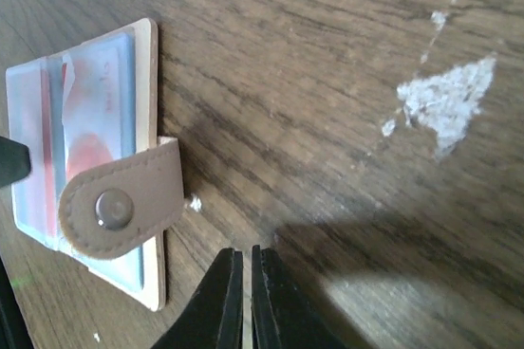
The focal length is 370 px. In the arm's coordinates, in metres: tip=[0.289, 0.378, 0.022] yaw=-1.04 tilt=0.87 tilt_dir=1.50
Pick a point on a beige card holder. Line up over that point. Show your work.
Beige card holder: pixel (119, 205)
Going straight down, the gripper lands at: (262, 264)
Offset right in the picture ≈ -0.019 m
Offset up in the picture ≈ 0.017 m
Picture right, in the arm's axes = (cos(yaw), sin(yaw)) = (cos(-1.04), sin(-1.04)) = (0.506, -0.862)
Picture up, in the arm's axes = (-sin(yaw), cos(yaw)) = (0.862, 0.506)
Move = offset right × picture right + offset up × picture up = -0.019 × (0.506, -0.862) + 0.017 × (0.862, 0.506) = (0.005, 0.025) m
Target = tip + move = (0.289, 0.378) + (0.005, 0.025) = (0.294, 0.403) m
Length of the move = √(0.005² + 0.025²) = 0.025 m
Lined up already (within 0.02 m)? 0.025 ≥ 0.02, so no
